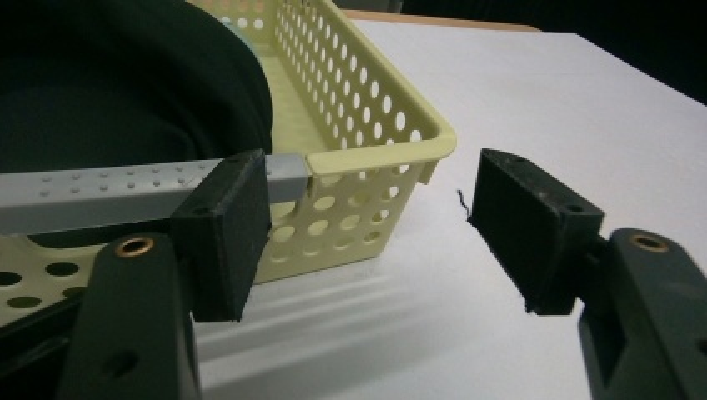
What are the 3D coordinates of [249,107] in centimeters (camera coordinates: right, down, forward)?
(-4.5, -4.0, 15.4)

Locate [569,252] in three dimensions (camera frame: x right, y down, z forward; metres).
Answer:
(0.046, 0.011, 0.076)

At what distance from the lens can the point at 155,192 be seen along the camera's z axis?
97 mm

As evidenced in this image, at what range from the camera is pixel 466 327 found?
0.183m

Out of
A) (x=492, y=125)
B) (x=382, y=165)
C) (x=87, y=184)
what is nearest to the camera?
(x=87, y=184)

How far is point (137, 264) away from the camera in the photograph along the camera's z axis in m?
0.065

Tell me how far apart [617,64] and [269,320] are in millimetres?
708

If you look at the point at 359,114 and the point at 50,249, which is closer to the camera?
the point at 50,249

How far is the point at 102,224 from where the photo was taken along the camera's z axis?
0.313 ft

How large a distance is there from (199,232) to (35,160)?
3.31 inches

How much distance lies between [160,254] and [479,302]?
17.1 centimetres

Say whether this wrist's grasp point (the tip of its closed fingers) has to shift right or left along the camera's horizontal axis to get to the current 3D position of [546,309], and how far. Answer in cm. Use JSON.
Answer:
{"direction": "right", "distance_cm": 3.9}

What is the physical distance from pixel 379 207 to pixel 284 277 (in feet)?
0.196

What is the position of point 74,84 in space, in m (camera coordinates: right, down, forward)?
(-0.100, -0.042, 0.129)

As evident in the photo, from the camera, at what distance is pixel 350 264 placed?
0.196 meters

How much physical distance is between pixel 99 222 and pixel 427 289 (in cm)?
15.2

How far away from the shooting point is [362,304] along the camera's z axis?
0.181 metres

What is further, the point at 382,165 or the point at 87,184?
the point at 382,165

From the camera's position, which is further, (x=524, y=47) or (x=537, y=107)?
(x=524, y=47)

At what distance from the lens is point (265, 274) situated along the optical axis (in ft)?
0.559

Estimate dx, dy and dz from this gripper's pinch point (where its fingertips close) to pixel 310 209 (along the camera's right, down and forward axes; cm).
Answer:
(-2.2, 0.8, 3.7)

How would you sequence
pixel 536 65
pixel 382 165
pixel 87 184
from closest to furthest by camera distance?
pixel 87 184 → pixel 382 165 → pixel 536 65

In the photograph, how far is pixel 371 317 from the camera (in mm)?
176

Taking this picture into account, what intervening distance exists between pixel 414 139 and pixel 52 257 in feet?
0.472

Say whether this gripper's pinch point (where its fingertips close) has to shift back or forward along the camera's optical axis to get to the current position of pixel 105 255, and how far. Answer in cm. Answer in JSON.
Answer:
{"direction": "back", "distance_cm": 4.0}

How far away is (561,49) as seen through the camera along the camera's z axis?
1.945 feet

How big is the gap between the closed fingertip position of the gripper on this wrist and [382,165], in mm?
20
